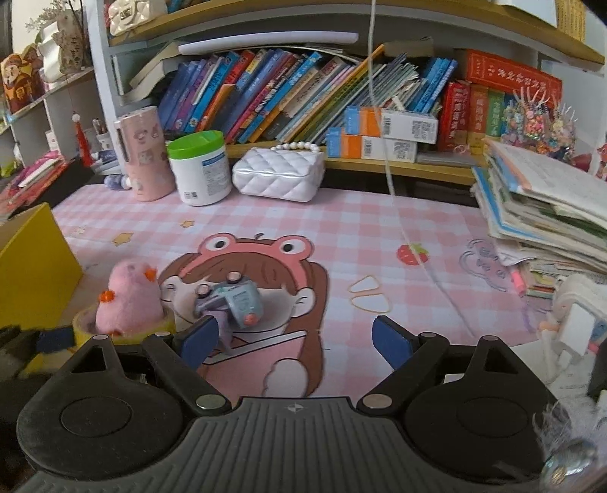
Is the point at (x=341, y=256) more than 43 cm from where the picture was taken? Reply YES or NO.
NO.

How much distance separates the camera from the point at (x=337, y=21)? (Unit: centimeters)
36.5 cm.

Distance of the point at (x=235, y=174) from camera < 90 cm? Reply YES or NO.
YES.

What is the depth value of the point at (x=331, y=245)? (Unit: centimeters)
33.1 cm.

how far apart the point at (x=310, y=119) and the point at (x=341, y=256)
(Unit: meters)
0.272 m.

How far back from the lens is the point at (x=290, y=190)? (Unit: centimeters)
38.3 cm.

